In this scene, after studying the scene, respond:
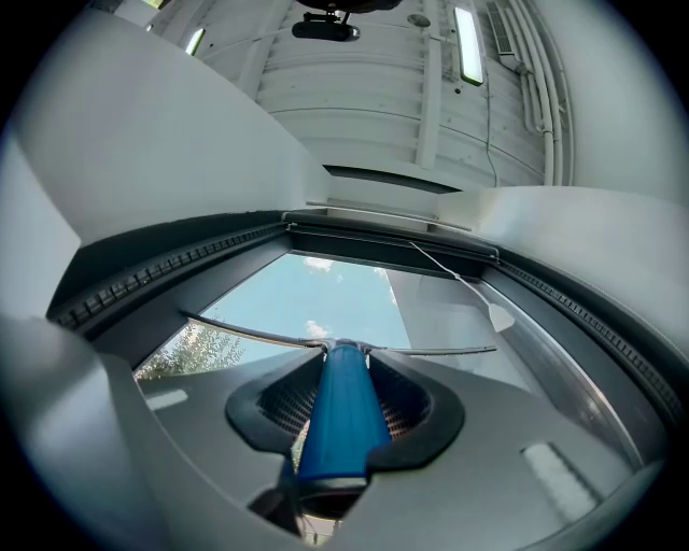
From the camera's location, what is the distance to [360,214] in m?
1.095

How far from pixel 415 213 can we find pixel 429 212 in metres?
0.107

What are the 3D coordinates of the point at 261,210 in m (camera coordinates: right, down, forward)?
(-0.213, -0.152, 0.359)

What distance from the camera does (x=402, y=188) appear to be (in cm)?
102.1

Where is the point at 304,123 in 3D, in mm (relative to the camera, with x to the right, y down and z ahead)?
(-385, -1324, 1121)

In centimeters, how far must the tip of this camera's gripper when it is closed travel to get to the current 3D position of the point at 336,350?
0.6

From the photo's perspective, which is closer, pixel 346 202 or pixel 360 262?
pixel 360 262

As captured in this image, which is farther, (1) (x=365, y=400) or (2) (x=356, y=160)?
(2) (x=356, y=160)

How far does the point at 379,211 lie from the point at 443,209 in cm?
60.5

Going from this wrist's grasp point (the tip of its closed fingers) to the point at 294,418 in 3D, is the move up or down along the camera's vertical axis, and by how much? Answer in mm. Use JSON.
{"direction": "down", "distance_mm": 31}

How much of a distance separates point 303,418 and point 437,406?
0.081 meters

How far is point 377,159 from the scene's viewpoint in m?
1.044

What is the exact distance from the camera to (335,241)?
437 mm

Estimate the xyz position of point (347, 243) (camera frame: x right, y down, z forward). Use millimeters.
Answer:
(-1, -77, 436)

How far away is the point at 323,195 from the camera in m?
0.905

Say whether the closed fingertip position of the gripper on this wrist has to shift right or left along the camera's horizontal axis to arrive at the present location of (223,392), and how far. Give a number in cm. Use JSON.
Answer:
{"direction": "left", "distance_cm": 4.0}

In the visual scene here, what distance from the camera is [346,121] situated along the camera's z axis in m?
1.096

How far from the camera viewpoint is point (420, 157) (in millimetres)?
1061

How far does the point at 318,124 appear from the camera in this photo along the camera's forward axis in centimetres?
111.9

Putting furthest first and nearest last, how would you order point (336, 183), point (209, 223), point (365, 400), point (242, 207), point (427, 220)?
point (336, 183) > point (427, 220) > point (242, 207) > point (209, 223) > point (365, 400)

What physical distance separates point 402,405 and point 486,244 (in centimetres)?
69.1

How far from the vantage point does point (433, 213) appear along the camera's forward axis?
104.9 cm

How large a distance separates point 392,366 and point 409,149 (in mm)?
1612

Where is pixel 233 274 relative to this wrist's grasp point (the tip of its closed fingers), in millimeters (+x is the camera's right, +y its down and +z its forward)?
(-188, -48, 137)

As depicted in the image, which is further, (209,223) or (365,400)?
(209,223)

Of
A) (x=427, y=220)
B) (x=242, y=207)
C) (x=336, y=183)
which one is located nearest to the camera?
(x=242, y=207)

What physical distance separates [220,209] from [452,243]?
0.563m
